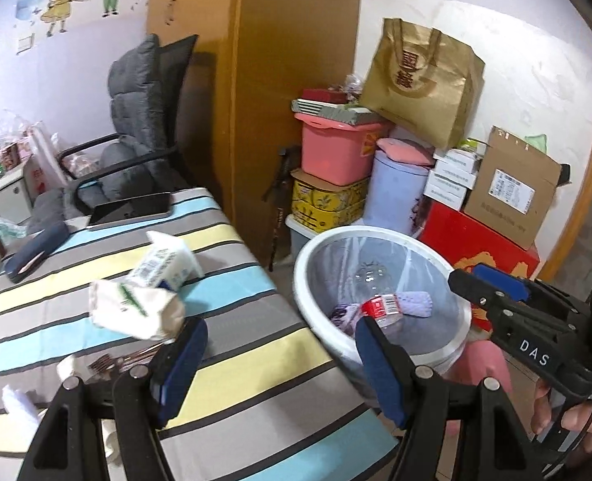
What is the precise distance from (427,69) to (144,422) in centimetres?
71.1

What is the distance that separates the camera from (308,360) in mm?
210

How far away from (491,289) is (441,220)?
1.983ft

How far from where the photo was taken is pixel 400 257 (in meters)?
0.393

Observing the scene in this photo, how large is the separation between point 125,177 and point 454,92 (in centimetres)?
79.4

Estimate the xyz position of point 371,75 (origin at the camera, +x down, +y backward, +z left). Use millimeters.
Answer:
(-467, -590, -219)

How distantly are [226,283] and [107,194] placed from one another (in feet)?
1.634

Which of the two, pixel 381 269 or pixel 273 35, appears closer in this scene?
pixel 381 269

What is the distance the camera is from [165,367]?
0.070 metres

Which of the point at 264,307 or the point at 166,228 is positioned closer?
the point at 264,307

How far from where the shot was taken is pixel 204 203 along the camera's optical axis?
1.369ft

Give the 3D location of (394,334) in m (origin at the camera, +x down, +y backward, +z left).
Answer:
(0.132, -0.329, -0.143)

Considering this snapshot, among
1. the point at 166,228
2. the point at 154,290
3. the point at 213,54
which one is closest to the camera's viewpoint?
the point at 154,290

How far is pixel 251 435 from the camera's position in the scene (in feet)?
0.484

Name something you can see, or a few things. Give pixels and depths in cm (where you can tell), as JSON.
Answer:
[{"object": "grey office chair", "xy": [139, 133], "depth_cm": 48.6}, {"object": "gold bag", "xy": [421, 78], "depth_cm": 47.4}, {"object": "pink bin", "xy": [337, 149], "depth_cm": 70.1}, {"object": "milk carton", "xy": [168, 264], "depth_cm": 22.6}, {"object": "dark blue case", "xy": [34, 254]}, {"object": "tablet", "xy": [129, 211], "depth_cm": 36.8}]

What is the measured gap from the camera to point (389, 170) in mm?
688

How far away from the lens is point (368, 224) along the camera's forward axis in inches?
32.67

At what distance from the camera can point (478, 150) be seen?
0.612 meters
